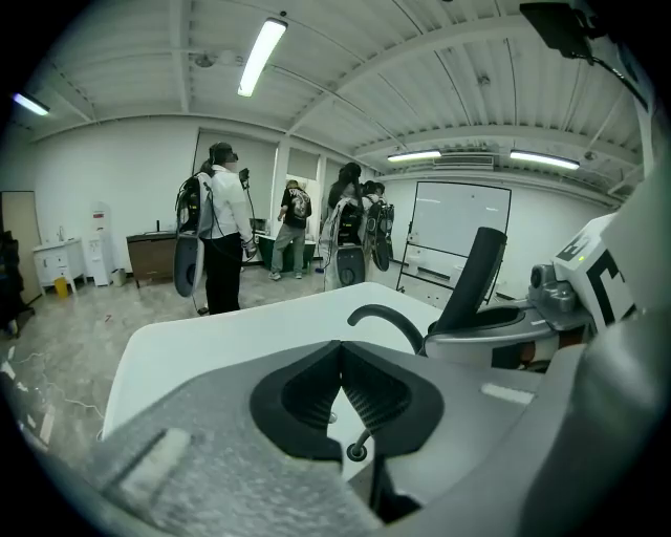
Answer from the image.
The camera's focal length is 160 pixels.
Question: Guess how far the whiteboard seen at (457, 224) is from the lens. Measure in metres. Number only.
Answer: 1.57

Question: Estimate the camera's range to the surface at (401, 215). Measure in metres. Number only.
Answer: 3.98

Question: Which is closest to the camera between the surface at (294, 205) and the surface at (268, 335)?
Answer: surface at (268, 335)

